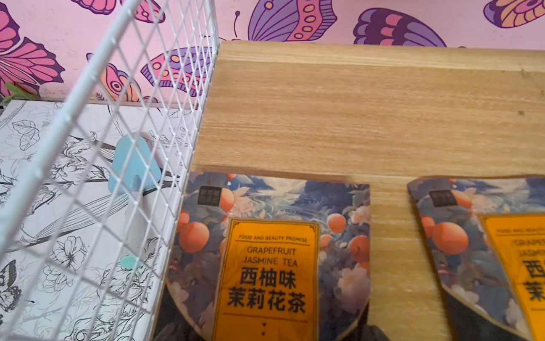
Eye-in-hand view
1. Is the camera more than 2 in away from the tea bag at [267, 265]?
Yes
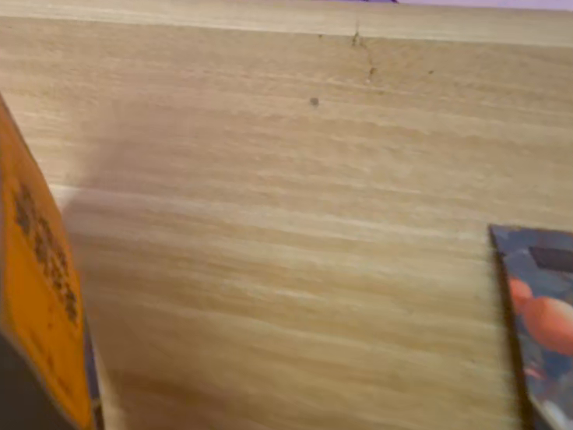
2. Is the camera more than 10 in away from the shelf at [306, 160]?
No
